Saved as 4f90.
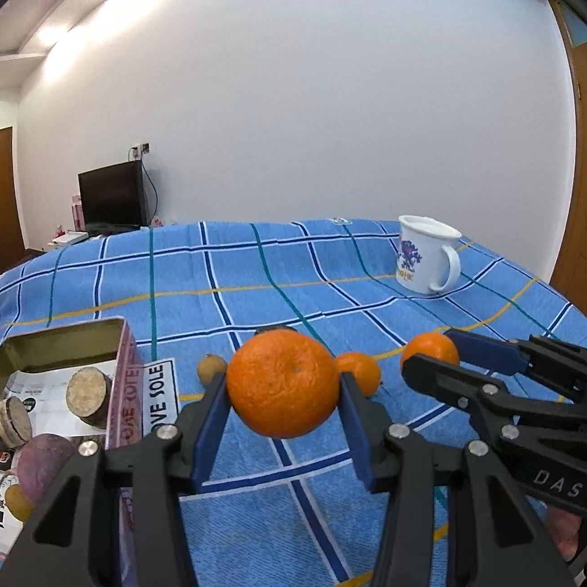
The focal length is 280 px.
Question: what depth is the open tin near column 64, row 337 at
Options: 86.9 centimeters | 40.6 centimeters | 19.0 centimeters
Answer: 19.0 centimeters

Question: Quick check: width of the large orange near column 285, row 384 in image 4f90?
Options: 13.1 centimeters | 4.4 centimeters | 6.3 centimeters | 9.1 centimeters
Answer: 4.4 centimeters

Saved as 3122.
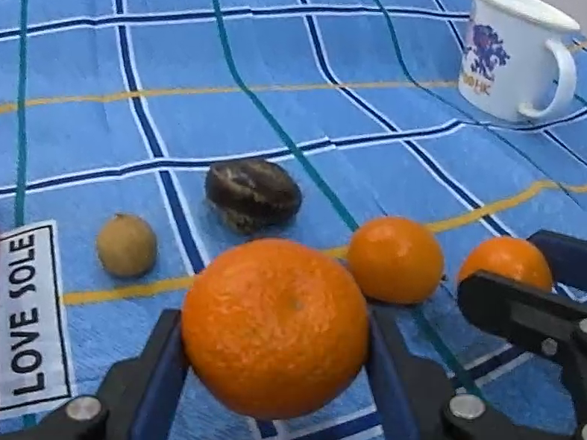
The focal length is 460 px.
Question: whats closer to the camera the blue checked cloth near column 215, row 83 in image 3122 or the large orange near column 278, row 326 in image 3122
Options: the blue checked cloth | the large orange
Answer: the large orange

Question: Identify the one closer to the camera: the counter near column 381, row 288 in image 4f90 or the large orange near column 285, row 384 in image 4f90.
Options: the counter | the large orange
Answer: the large orange

